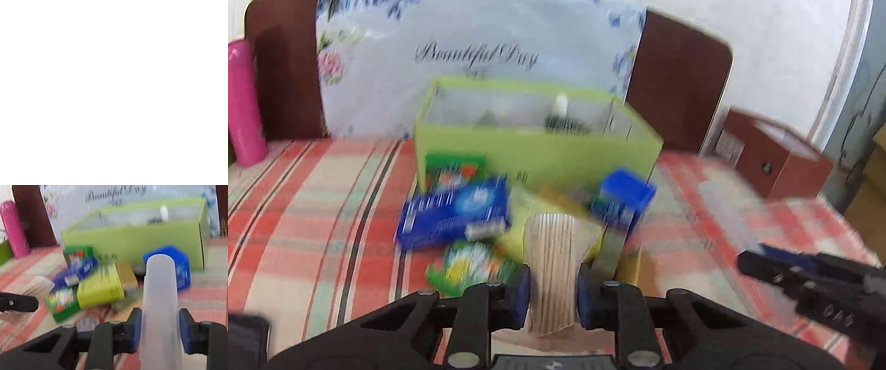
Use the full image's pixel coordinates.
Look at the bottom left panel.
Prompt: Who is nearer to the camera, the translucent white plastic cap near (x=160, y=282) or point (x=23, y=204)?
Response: I'd say the translucent white plastic cap near (x=160, y=282).

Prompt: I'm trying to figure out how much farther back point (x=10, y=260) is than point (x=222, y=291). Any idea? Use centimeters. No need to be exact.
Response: Just about 40 cm.

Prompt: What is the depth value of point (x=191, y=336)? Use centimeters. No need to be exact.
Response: It's about 9 cm away.

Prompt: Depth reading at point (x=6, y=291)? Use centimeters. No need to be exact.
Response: Around 48 cm.

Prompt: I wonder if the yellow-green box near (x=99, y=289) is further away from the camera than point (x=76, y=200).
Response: No

